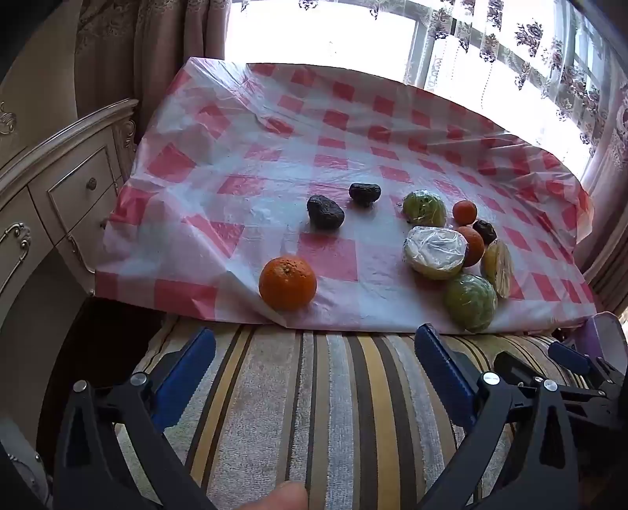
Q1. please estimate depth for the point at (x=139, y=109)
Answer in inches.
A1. about 16.1 inches

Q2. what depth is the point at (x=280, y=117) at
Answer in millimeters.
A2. about 448 millimeters

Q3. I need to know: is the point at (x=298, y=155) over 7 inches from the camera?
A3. yes

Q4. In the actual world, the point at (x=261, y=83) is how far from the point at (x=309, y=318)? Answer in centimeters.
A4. about 57.2 centimeters

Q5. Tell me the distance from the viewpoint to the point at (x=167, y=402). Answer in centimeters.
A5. about 5.9 centimeters

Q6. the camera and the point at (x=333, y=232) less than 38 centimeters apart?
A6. yes

